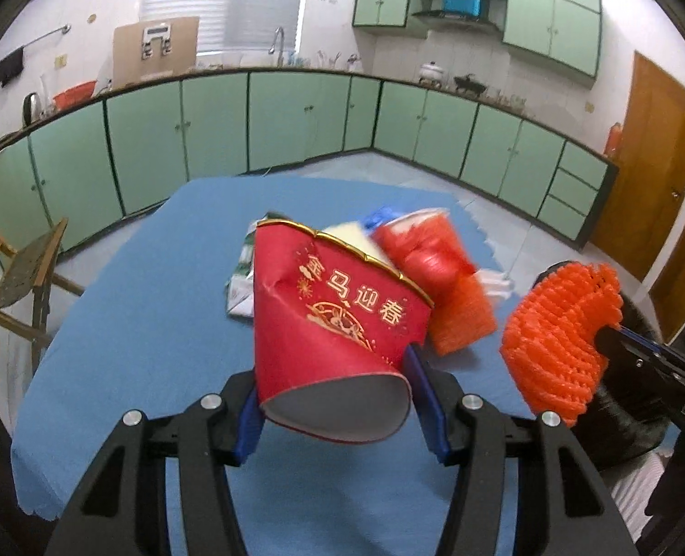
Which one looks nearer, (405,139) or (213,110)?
(213,110)

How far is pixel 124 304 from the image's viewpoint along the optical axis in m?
0.251

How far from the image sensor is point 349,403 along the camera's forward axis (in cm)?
8.7

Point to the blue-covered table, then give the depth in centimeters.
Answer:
[148, 309], 25.1 centimeters

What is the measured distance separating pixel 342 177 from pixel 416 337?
2.006 meters

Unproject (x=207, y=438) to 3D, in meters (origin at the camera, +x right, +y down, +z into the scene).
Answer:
(-0.035, 0.042, 0.059)

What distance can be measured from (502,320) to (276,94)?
75.32 inches

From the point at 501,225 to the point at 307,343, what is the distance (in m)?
2.033

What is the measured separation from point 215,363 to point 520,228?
213.8 cm

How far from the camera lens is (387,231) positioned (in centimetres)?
24.8

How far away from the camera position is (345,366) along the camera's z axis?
0.260 ft

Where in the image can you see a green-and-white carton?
(240, 291)

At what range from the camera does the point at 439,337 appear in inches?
9.36

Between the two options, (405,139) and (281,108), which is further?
(405,139)

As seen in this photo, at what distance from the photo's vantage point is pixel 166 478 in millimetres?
136

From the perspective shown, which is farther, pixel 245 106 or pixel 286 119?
pixel 286 119

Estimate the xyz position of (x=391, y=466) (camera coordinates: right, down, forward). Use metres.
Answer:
(0.036, 0.137, 0.169)

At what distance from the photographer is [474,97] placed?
1756 millimetres

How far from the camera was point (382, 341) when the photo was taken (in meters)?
0.122
